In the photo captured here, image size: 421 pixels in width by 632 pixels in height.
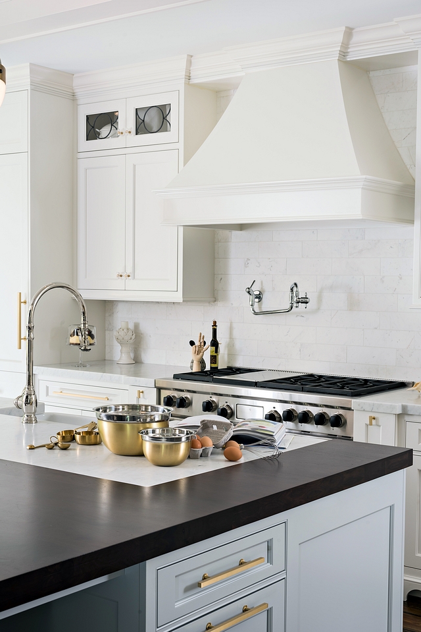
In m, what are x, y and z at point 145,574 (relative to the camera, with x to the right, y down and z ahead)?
(-0.14, 0.54, 1.51)

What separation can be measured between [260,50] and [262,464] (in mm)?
2879

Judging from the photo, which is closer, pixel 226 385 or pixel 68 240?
pixel 226 385

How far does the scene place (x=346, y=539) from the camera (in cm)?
214

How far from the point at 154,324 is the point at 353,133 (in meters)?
2.11

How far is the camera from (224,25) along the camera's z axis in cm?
391

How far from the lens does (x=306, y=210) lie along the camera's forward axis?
3.73 metres

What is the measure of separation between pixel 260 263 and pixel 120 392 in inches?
48.6

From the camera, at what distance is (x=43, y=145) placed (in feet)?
16.3

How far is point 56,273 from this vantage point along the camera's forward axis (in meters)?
5.08

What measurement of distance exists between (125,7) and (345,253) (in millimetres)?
1847

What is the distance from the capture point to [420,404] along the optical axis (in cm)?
338

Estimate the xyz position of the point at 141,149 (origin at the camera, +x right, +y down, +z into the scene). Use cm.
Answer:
(-46, -111, 479)

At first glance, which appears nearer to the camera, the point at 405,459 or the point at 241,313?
the point at 405,459

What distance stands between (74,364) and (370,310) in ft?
7.04

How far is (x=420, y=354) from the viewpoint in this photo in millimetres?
4035

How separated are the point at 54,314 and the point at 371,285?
224cm

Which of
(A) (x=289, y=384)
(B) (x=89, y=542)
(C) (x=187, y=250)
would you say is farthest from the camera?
(C) (x=187, y=250)

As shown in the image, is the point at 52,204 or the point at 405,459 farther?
the point at 52,204

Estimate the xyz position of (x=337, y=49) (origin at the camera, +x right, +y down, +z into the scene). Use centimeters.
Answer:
(69, -145, 392)

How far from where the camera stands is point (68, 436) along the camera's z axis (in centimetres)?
238

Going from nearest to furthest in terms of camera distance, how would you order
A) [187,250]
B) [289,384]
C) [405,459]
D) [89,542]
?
[89,542] < [405,459] < [289,384] < [187,250]

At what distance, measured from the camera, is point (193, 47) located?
14.3 feet
